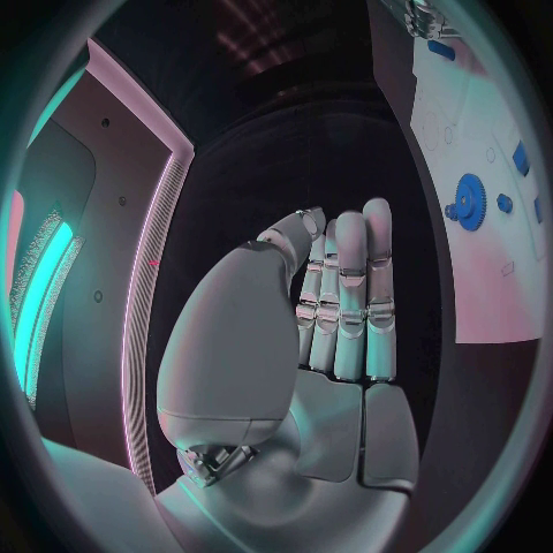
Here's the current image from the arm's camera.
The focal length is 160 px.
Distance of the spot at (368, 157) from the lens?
50.8 cm.
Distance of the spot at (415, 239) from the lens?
37.8 cm.
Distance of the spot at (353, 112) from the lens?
59.0 cm.
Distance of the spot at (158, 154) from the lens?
116.9 cm.
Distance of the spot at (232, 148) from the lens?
102.3 cm.
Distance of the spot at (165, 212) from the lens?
124.7 cm.
